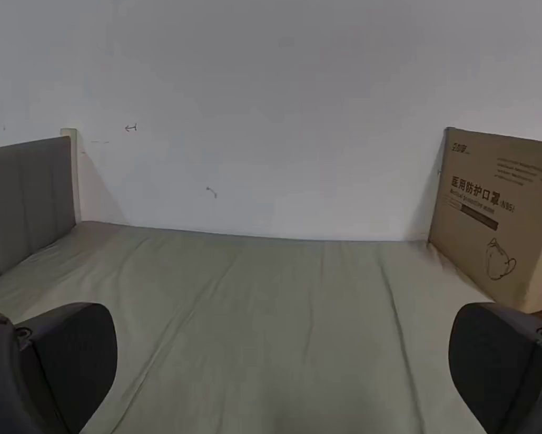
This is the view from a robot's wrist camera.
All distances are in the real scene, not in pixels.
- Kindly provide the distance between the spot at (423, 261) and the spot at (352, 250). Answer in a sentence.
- The spot at (423, 261) and the spot at (352, 250) sit about 0.278 metres from each other.
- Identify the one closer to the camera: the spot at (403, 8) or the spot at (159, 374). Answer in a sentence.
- Of the spot at (159, 374) and the spot at (403, 8), the one nearer the lens is the spot at (159, 374).
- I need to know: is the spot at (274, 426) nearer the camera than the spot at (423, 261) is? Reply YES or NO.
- YES.
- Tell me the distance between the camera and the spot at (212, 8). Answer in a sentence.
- From the lens, the spot at (212, 8) is about 0.912 metres away.
